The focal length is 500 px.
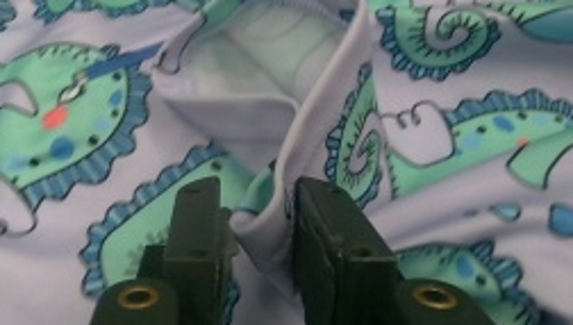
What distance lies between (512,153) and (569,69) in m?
0.04

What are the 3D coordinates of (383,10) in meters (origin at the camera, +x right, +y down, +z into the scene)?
(0.032, -0.052, 0.179)

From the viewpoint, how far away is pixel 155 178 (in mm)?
137

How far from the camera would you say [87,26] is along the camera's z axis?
15.2 centimetres

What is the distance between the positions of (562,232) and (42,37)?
0.16m

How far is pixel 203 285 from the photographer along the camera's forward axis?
0.07 meters

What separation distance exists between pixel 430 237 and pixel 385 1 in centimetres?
9.7

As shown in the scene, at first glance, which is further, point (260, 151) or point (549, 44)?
point (549, 44)

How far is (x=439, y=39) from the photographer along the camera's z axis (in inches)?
6.83

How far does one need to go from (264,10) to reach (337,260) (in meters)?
0.09

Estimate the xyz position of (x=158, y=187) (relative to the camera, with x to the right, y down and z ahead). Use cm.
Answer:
(-3.6, 0.7, 13.5)

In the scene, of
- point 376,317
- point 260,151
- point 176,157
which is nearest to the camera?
point 376,317

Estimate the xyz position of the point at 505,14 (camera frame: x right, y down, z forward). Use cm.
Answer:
(6.9, -4.7, 17.1)

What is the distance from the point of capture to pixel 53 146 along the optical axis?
5.27 inches

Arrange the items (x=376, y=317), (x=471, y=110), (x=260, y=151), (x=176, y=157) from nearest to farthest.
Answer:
1. (x=376, y=317)
2. (x=260, y=151)
3. (x=176, y=157)
4. (x=471, y=110)

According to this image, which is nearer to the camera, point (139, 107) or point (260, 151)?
point (260, 151)

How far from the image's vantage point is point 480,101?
0.17m

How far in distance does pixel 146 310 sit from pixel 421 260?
0.08m

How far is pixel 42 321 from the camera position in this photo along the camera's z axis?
4.43 inches

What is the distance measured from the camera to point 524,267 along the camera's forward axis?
0.444 ft

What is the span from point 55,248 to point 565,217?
13.8cm

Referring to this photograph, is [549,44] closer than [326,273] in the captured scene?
No

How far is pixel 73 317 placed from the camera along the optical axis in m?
0.12
